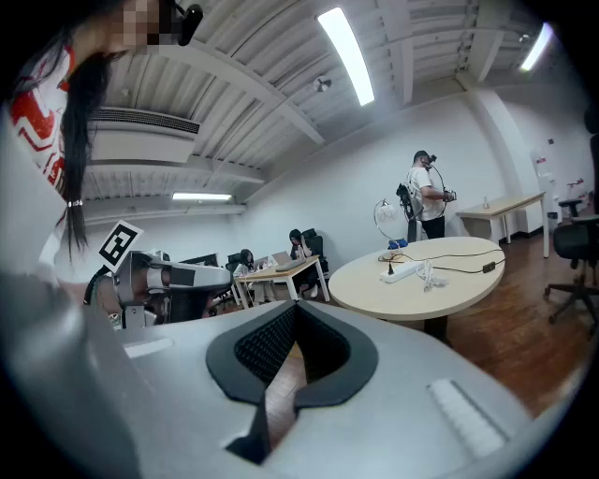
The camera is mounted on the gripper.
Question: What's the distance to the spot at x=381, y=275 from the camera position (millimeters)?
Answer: Approximately 581 mm.

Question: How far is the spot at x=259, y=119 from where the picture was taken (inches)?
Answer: The depth is 64.1 in.

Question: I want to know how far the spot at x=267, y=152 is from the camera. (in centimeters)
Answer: Somewhere near 248.0 cm.

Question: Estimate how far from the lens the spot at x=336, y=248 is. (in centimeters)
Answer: About 237.6 cm.

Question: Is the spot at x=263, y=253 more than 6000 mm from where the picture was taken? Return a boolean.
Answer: false

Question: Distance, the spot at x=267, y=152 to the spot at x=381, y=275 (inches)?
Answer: About 110.0 in apart.

